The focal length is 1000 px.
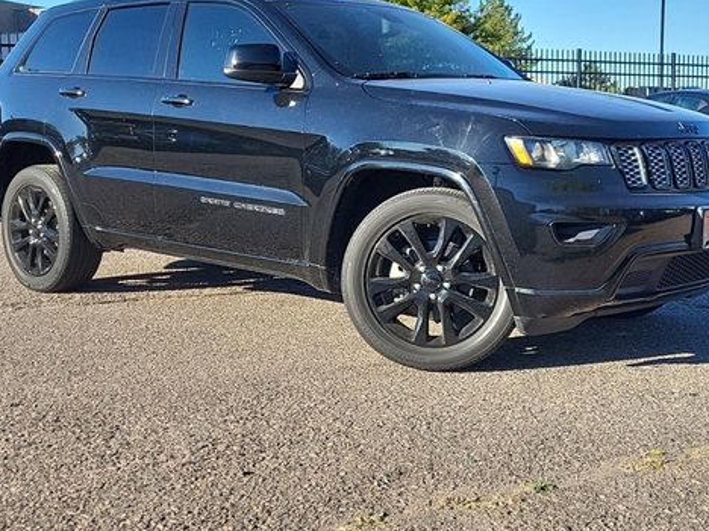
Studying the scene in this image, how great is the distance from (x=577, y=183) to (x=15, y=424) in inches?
95.0

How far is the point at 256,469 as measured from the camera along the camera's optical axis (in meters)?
3.40

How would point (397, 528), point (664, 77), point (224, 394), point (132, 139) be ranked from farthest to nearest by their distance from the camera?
point (664, 77) > point (132, 139) > point (224, 394) > point (397, 528)

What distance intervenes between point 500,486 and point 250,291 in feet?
11.1

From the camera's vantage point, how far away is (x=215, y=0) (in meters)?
5.39

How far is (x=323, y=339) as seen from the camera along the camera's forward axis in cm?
515

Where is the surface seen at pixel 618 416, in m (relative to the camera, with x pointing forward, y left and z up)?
(3.94, -1.05, -0.60)

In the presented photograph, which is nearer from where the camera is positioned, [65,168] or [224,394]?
[224,394]

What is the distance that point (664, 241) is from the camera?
168 inches

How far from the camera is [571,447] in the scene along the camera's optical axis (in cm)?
362

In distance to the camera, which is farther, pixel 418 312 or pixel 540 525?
pixel 418 312

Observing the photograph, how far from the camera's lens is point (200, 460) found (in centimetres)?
349

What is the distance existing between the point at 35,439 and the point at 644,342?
3.03 meters

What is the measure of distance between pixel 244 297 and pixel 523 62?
60.0ft

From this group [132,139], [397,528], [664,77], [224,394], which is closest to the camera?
[397,528]

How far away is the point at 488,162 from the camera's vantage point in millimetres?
4160

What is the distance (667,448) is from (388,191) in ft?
6.02

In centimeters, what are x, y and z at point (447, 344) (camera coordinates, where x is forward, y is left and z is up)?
(449, -42, -35)

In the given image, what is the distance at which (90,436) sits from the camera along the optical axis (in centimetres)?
372

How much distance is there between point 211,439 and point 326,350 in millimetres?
1333

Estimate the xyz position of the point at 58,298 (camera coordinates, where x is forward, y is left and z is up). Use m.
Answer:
(6.19, 1.81, -0.20)

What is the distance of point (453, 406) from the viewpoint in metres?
4.06

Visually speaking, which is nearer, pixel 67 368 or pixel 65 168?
pixel 67 368
